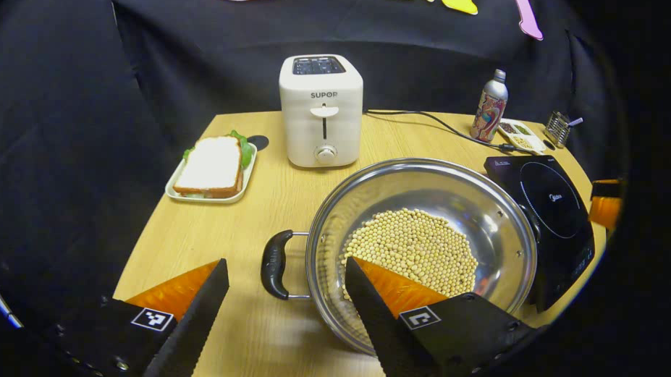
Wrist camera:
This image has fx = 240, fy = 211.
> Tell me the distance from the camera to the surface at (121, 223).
433 millimetres.
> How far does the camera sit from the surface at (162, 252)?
229 millimetres.
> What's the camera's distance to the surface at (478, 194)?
About 263 millimetres.
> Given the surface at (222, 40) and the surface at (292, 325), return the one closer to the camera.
Pretty sure it's the surface at (292, 325).
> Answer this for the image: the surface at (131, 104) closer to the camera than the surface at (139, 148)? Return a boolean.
true
